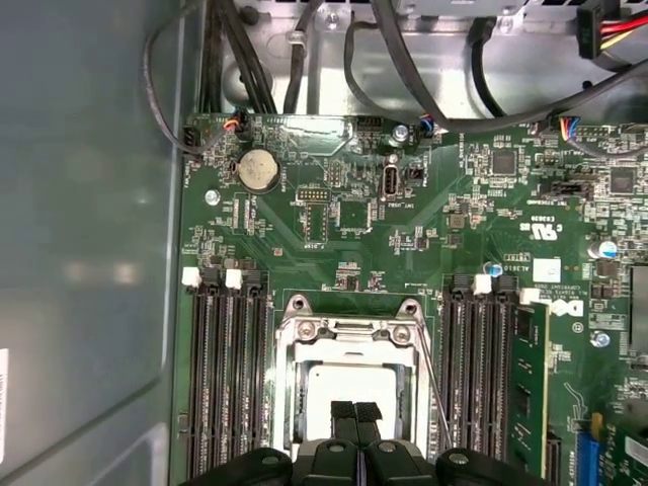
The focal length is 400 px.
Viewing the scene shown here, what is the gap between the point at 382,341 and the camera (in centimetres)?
19.3

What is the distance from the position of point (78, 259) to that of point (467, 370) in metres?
0.17

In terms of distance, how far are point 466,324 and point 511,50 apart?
14.9 cm

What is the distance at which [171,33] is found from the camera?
0.618 feet

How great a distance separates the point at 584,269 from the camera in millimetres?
196

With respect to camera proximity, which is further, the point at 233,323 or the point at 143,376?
the point at 233,323

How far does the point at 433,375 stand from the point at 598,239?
0.347 feet

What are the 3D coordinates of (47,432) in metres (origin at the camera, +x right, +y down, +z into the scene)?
(-0.083, 0.055, 0.119)

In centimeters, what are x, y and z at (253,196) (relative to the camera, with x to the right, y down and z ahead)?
(-3.6, -2.6, 20.5)

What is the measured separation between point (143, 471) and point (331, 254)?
13.7cm

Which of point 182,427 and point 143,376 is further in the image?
point 182,427

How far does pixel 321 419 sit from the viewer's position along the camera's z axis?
19.1 centimetres

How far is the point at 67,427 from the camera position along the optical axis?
5.04 inches

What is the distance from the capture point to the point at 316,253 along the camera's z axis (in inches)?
7.96

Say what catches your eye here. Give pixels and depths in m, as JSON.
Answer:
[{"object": "cpu cover", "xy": [349, 330], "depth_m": 0.194}, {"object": "green motherboard", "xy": [354, 224], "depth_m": 0.202}]

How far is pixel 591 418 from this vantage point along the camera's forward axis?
0.19 meters

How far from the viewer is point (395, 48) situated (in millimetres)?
142
